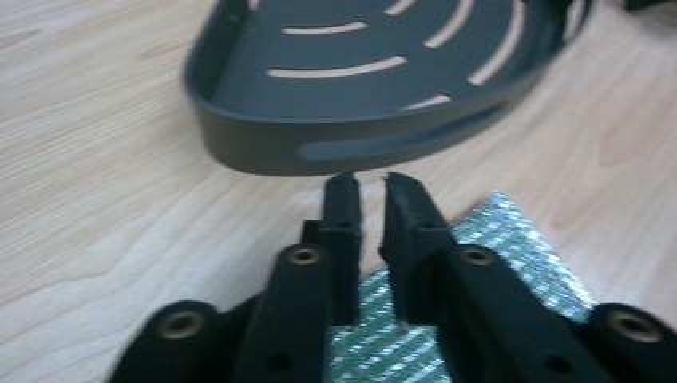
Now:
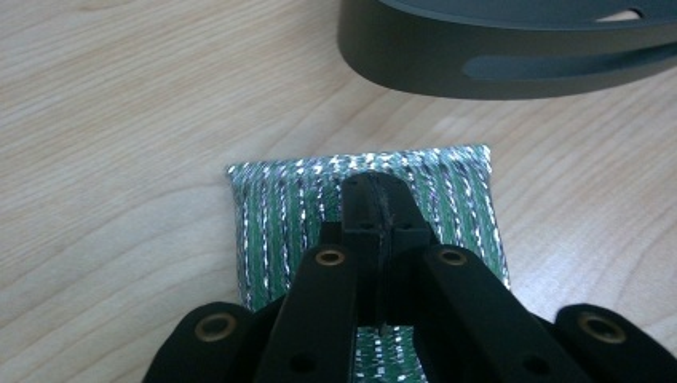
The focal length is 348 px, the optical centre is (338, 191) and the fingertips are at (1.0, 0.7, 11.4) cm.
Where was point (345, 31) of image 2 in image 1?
[207, 130]
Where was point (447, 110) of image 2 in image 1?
[300, 186]
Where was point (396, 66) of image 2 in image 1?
[246, 156]
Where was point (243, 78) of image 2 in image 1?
[115, 177]
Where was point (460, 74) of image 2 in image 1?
[299, 157]
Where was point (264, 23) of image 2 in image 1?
[138, 128]
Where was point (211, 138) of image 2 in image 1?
[80, 234]
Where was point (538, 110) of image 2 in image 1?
[376, 178]
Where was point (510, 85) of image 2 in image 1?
[345, 161]
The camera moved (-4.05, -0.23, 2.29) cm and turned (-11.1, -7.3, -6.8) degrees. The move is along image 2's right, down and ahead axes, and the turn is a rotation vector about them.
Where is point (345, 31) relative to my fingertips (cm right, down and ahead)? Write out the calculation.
Match in image 1: (207, 130)
Lens distortion: small
With the camera's turn undone = (207, 130) rotated by (11.1, 7.3, 6.8) degrees = (262, 48)
Parallax in x = 262 - 345 = -83 px
Pixels from centre = 262 - 338 = -76 px
Depth = (focal length · move right - pixels from centre · move ahead) / parallax = (348 · (-4.05) - (-76) · 2.29) / (-83) = (-1409.4 - (-174.04)) / (-83) = -1235.36 / (-83) = 14.9 cm
Right of the camera = (x - centre x) · depth / focal length = (345 - 338) · 14.9 / 348 = 0.3 cm
Down from the camera = (y - centre y) · depth / focal length = (31 - 191) · 14.9 / 348 = -6.9 cm
Offset = (right, down, depth) - fingertips = (0.3, -6.9, 14.9) - (1.0, 0.7, 11.4) = (-0.7, -7.6, 3.5) cm
Between the fingers? no
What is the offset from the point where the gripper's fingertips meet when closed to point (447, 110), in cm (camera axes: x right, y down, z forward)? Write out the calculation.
Match in image 1: (300, 186)
Lens distortion: small
With the camera's turn undone = (300, 186) rotated by (11.1, 7.3, 6.8) degrees = (349, 116)
Parallax in x = 349 - 447 = -98 px
Pixels from centre = 349 - 338 = 11 px
Depth = (focal length · move right - pixels from centre · move ahead) / parallax = (348 · (-4.05) - 11 · 2.29) / (-98) = (-1409.4 - 25.19) / (-98) = -1434.59 / (-98) = 14.6 cm
Right of the camera = (x - centre x) · depth / focal length = (447 - 338) · 14.6 / 348 = 4.6 cm
Down from the camera = (y - centre y) · depth / focal length = (110 - 191) · 14.6 / 348 = -3.4 cm
Offset = (right, down, depth) - fingertips = (4.6, -3.4, 14.6) - (1.0, 0.7, 11.4) = (3.6, -4.1, 3.2) cm
Between the fingers? no
